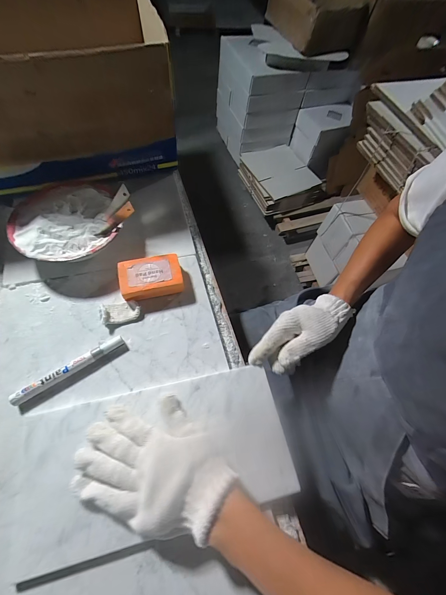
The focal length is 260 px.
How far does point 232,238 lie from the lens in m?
1.622

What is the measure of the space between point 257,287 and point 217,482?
121.7 centimetres

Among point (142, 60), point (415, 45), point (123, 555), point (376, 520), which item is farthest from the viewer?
point (415, 45)

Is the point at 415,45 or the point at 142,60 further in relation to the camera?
the point at 415,45

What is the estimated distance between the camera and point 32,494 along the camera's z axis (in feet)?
0.921

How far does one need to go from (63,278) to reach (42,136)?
0.227 m

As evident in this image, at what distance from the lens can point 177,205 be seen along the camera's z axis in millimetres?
522

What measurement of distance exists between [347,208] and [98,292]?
1003mm

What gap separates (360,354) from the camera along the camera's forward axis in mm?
347

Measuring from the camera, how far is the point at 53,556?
0.259 m

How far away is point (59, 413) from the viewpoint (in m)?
0.315

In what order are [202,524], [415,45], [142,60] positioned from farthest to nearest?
1. [415,45]
2. [142,60]
3. [202,524]

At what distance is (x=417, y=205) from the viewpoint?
327mm

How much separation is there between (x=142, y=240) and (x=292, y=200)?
1.216 meters

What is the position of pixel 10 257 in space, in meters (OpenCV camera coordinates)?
(-0.353, -0.066, 0.428)

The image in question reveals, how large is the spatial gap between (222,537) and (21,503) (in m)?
0.221

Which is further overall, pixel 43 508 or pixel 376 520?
pixel 376 520

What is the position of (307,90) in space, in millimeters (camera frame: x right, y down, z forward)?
(464, -1133, 1411)

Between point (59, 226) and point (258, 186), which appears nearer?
point (59, 226)

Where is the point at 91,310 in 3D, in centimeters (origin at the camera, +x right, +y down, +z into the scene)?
(-20.0, 2.0, 39.1)

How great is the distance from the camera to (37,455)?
11.61 inches

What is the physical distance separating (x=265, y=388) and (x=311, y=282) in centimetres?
107.1

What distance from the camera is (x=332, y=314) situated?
0.364 metres
